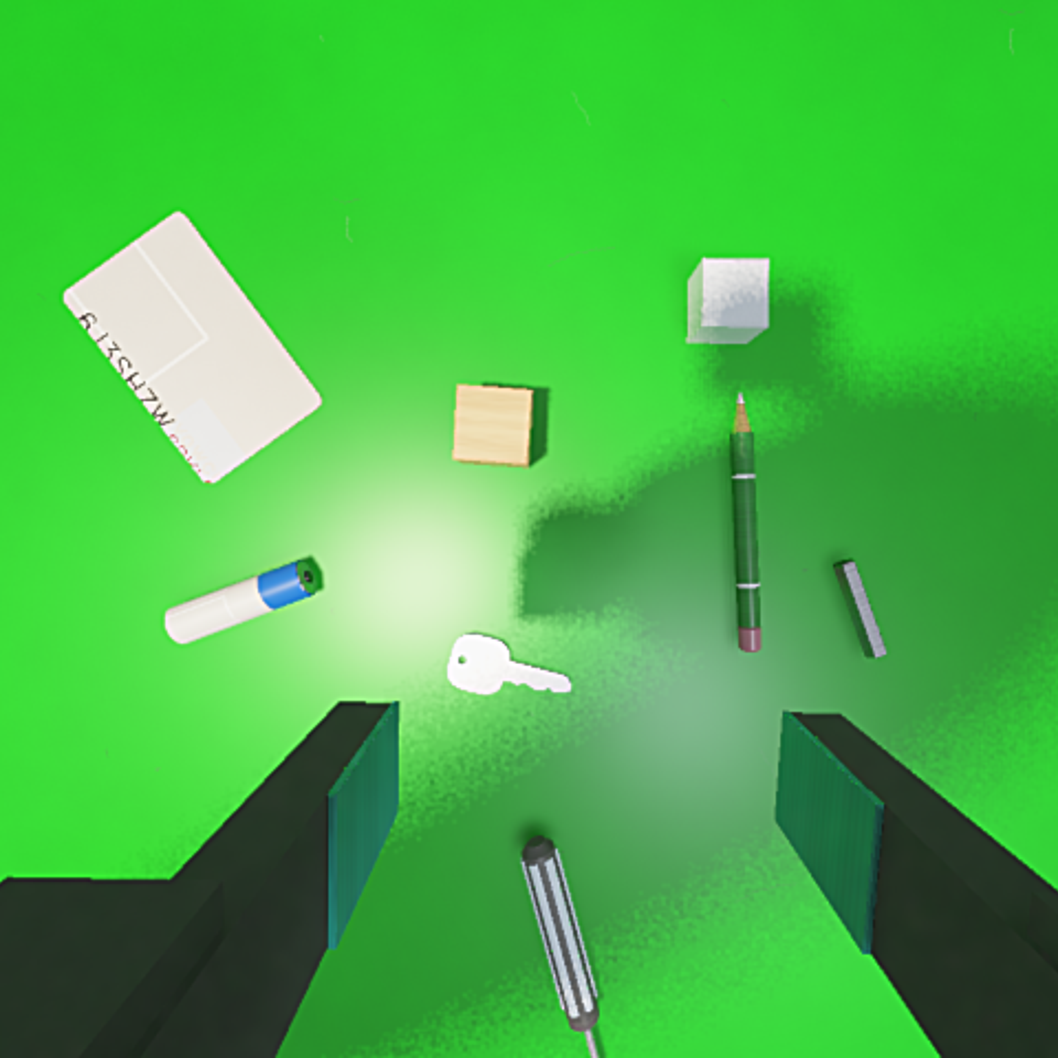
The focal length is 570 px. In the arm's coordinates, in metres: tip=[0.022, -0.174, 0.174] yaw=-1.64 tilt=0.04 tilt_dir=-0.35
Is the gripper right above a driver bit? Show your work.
Driver bit: pixel (860, 609)
Where the gripper would land: (567, 630)
Offset right in the image: about 0.113 m
Offset up in the image: about 0.014 m
Image right, in the arm's axes = (cos(yaw), sin(yaw)) = (cos(-1.64), sin(-1.64)) = (-0.069, -0.998)
Image up, in the arm's axes = (-sin(yaw), cos(yaw)) = (0.998, -0.069)
Move = offset right * image right + offset up * image up = 0.113 * (-0.069, -0.998) + 0.014 * (0.998, -0.069) = (0.006, -0.114) m
Target = tip + move = (0.022, -0.174) + (0.006, -0.114) = (0.028, -0.288) m
Length of the move = sqrt(0.006^2 + (-0.114)^2) = 0.114 m
Lined up (within 0.02 m)? 0.114 >= 0.02, so no
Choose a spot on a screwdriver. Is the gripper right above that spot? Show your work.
Screwdriver: pixel (560, 935)
Where the gripper would land: (567, 630)
Offset right in the image: about 0.002 m
Offset up in the image: about -0.114 m
Image right, in the arm's axes = (cos(yaw), sin(yaw)) = (cos(-1.64), sin(-1.64)) = (-0.069, -0.998)
Image up, in the arm's axes = (-sin(yaw), cos(yaw)) = (0.998, -0.069)
Move = offset right * image right + offset up * image up = 0.002 * (-0.069, -0.998) + (-0.114) * (0.998, -0.069) = (-0.114, 0.006) m
Target = tip + move = (0.022, -0.174) + (-0.114, 0.006) = (-0.092, -0.168) m
Length of the move = sqrt((-0.114)^2 + 0.006^2) = 0.114 m
Lined up (within 0.02 m)? 0.114 >= 0.02, so no
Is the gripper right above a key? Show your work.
Key: pixel (497, 666)
Where the gripper would land: (567, 630)
Offset right in the image: about -0.026 m
Offset up in the image: about -0.014 m
Image right, in the arm's axes = (cos(yaw), sin(yaw)) = (cos(-1.64), sin(-1.64)) = (-0.069, -0.998)
Image up, in the arm's axes = (-sin(yaw), cos(yaw)) = (0.998, -0.069)
Move = offset right * image right + offset up * image up = -0.026 * (-0.069, -0.998) + (-0.014) * (0.998, -0.069) = (-0.012, 0.027) m
Target = tip + move = (0.022, -0.174) + (-0.012, 0.027) = (0.010, -0.147) m
Length of the move = sqrt((-0.012)^2 + 0.027^2) = 0.030 m
Lined up (within 0.02 m)? 0.030 >= 0.02, so no
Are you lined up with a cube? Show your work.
Cube: pixel (728, 300)
Where the gripper would land: (567, 630)
Offset right in the image: about 0.050 m
Offset up in the image: about 0.123 m
Image right, in the arm's axes = (cos(yaw), sin(yaw)) = (cos(-1.64), sin(-1.64)) = (-0.069, -0.998)
Image up, in the arm's axes = (-sin(yaw), cos(yaw)) = (0.998, -0.069)
Move = offset right * image right + offset up * image up = 0.050 * (-0.069, -0.998) + 0.123 * (0.998, -0.069) = (0.119, -0.058) m
Target = tip + move = (0.022, -0.174) + (0.119, -0.058) = (0.141, -0.232) m
Length of the move = sqrt(0.119^2 + (-0.058)^2) = 0.132 m
Lined up (within 0.02 m)? 0.132 >= 0.02, so no
